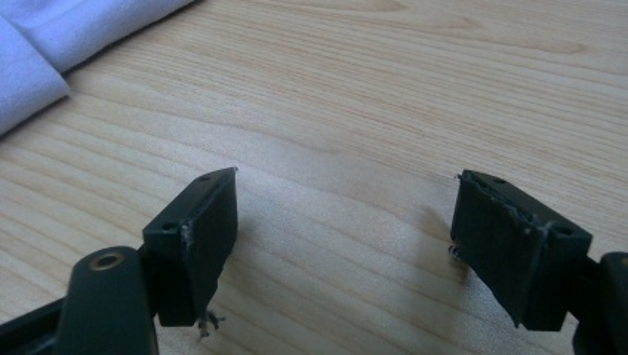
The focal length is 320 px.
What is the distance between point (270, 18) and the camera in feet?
0.52

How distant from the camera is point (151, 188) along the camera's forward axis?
4.42 inches

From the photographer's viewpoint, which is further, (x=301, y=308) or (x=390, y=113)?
(x=390, y=113)

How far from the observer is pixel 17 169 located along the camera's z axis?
0.381ft

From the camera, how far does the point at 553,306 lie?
0.204 feet

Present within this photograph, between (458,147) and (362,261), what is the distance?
5.8cm

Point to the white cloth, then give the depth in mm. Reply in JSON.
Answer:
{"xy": [67, 37], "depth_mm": 132}

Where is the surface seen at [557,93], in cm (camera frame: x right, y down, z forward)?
(10.2, -3.5, 13.3)

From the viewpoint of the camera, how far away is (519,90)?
0.441 feet

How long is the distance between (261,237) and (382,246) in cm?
3.9

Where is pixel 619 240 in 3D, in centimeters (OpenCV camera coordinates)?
(9.8, 2.0, 10.3)

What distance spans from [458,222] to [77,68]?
16.5 cm

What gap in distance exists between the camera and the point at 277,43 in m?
0.15

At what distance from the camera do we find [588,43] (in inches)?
5.85

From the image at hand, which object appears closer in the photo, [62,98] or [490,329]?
[490,329]

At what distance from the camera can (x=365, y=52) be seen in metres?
0.15

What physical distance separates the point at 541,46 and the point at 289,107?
0.12 meters

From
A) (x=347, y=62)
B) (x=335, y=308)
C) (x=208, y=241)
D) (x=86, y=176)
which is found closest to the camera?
(x=208, y=241)
